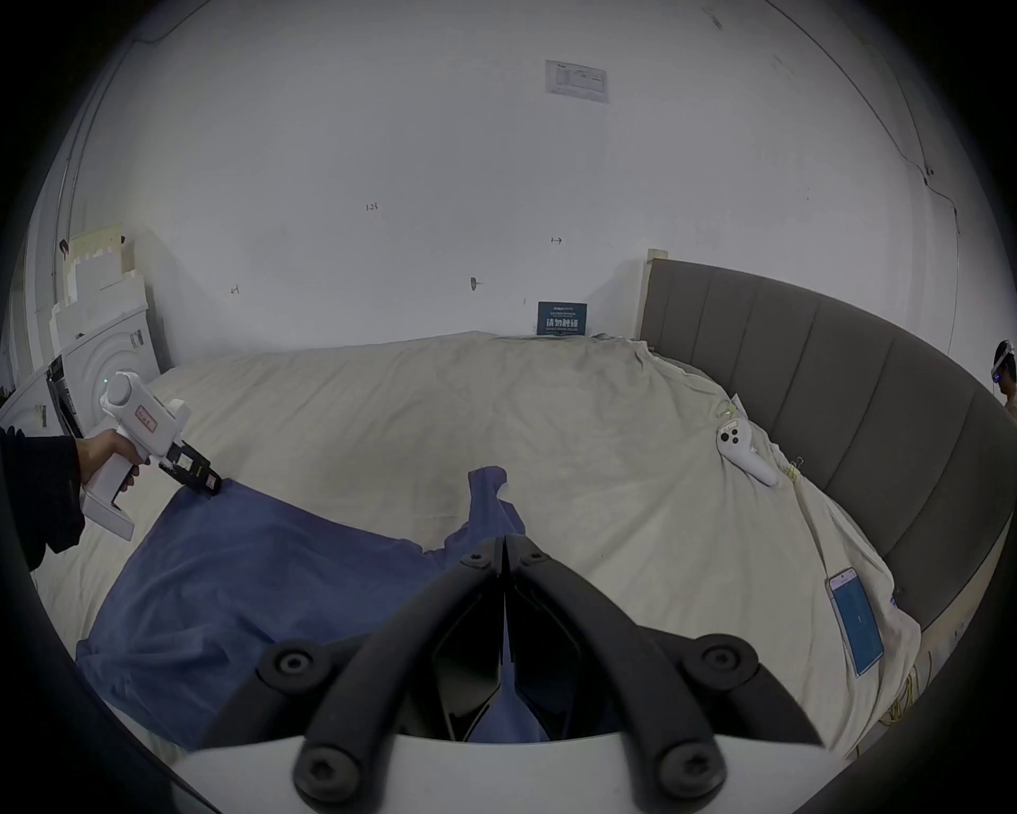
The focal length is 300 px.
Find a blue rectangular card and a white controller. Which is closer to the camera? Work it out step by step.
Blue rectangular card: pixel (556, 318), depth ≈ 101.4 cm
White controller: pixel (736, 433), depth ≈ 39.2 cm
Depths: 39.2 < 101.4
Closer: white controller
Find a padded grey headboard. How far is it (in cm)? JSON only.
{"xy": [757, 340], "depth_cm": 44.7}
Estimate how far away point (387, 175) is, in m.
0.717
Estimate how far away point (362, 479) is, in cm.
36.5
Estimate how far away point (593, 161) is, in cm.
75.4
